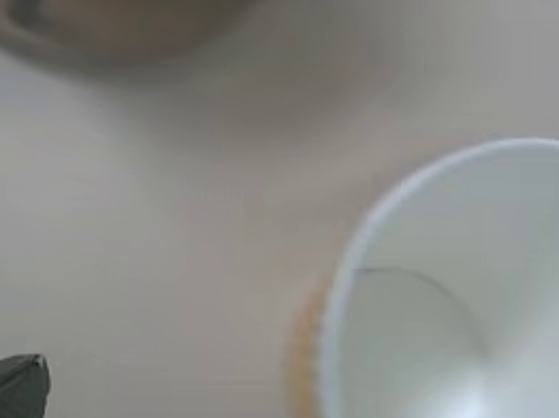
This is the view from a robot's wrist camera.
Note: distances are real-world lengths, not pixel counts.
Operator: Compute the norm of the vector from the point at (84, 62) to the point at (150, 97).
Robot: About 0.7 inches.
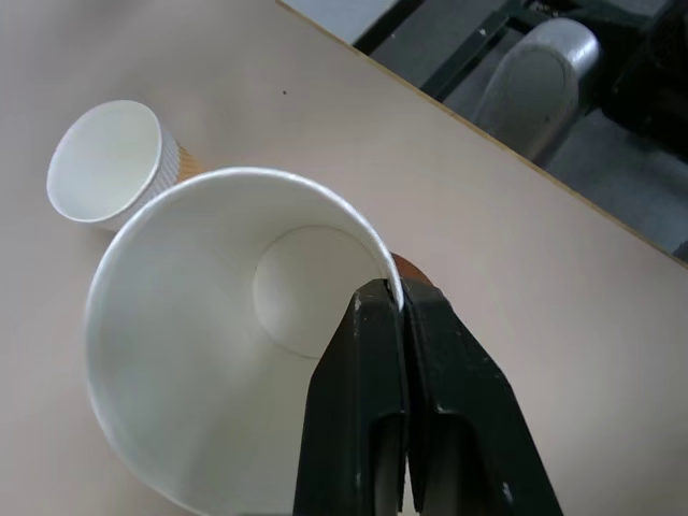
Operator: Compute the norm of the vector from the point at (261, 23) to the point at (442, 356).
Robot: About 13.3 inches.
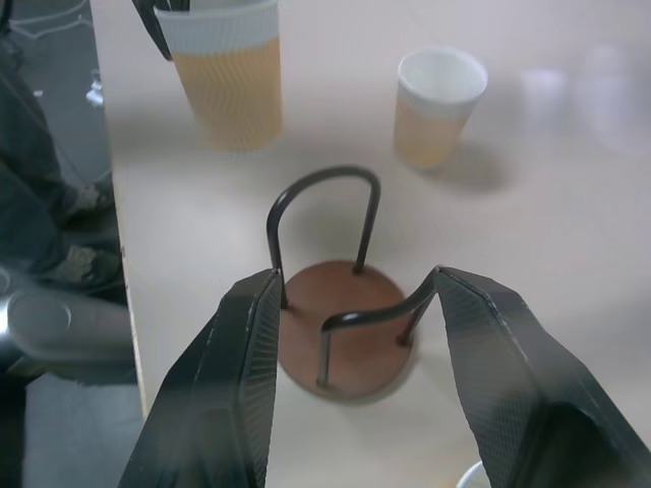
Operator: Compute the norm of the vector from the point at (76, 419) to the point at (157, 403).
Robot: About 45.9 inches.
